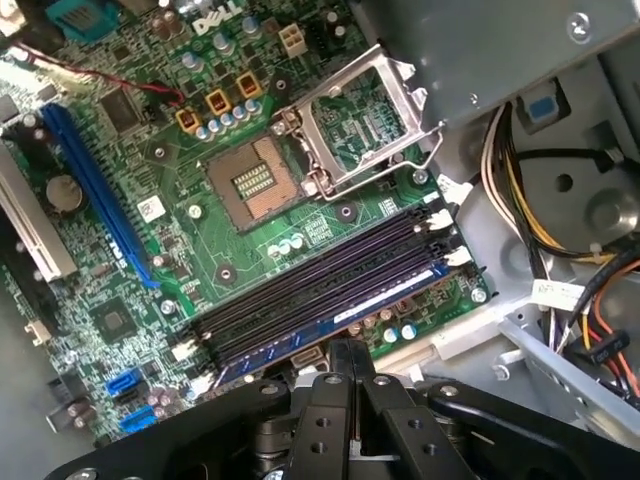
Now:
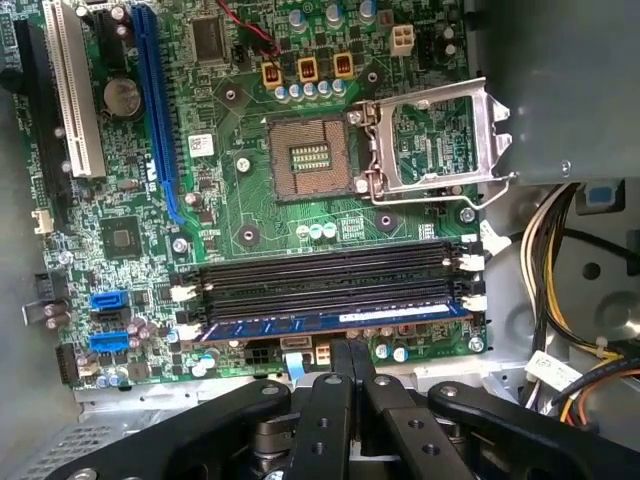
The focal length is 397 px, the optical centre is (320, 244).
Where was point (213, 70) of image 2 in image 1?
[135, 136]
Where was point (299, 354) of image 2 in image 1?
[312, 367]
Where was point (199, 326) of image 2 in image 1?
[211, 375]
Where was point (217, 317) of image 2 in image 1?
[226, 360]
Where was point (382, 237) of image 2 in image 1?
[349, 228]
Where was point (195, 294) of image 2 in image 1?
[196, 347]
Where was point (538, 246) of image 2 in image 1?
[499, 179]
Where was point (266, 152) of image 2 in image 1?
[211, 192]
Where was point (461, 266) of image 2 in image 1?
[431, 227]
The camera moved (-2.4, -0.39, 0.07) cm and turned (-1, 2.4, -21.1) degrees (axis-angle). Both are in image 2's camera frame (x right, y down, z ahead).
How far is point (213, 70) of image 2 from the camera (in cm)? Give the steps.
Match in image 1: (135, 136)
Lens distortion: small
With the camera's turn undone = (135, 136) rotated by (1, -2.4, 21.1) degrees = (168, 63)
Disparity in x = 168 - 213 = -45 px
Pixels from centre = 168 - 320 = -152 px
Depth = (focal length · move right - pixels from centre · move ahead) / disparity = (397 · (-2.4) - (-152) · 0.07) / (-45) = (-952.8 - (-10.64)) / (-45) = -942.16 / (-45) = 20.9 cm
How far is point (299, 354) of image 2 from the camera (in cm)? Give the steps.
Match in image 1: (312, 367)
Lens distortion: small
With the camera's turn undone = (312, 367) rotated by (1, -2.4, 21.1) degrees = (253, 346)
Disparity in x = 253 - 299 = -46 px
Pixels from centre = 253 - 320 = -67 px
Depth = (focal length · move right - pixels from centre · move ahead) / disparity = (397 · (-2.4) - (-67) · 0.07) / (-46) = (-952.8 - (-4.69)) / (-46) = -948.11 / (-46) = 20.6 cm
